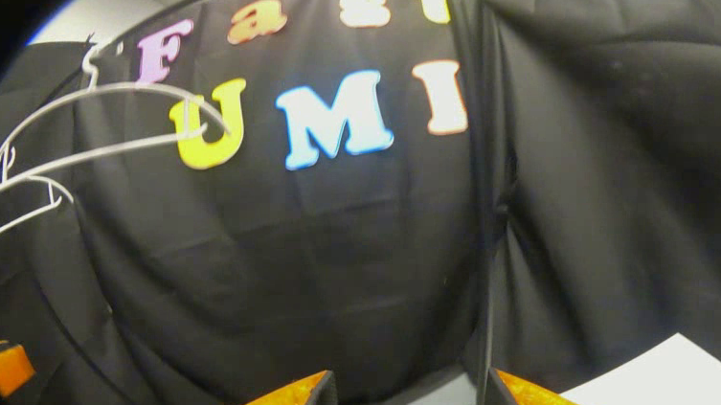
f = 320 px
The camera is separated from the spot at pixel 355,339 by 95 centimetres.
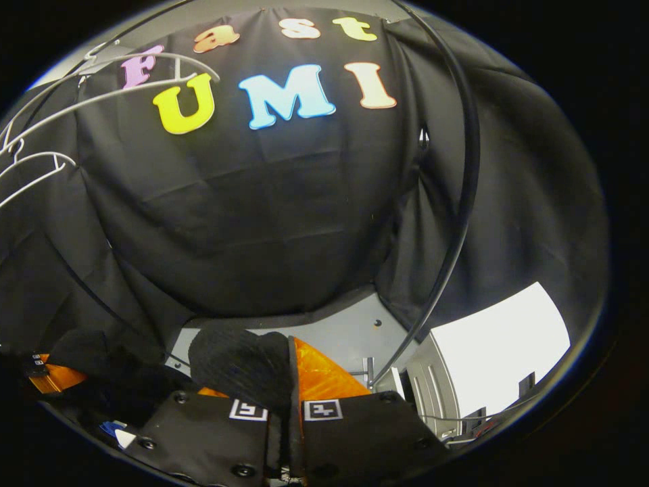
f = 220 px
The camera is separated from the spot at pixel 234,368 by 8 centimetres.
